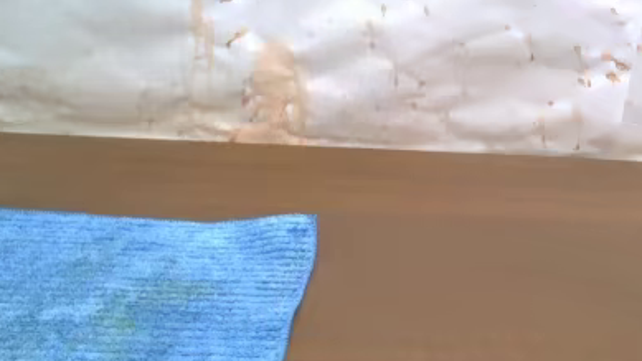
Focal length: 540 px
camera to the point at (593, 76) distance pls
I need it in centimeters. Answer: Around 55.8 cm.
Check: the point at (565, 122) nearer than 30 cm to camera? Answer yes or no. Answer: No.
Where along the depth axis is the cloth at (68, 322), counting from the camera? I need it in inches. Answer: Around 14.4 in.
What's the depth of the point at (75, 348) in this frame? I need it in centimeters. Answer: Around 34.2 cm.
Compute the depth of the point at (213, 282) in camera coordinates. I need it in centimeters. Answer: Around 39.8 cm.
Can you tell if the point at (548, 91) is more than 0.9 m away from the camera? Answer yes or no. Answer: No.
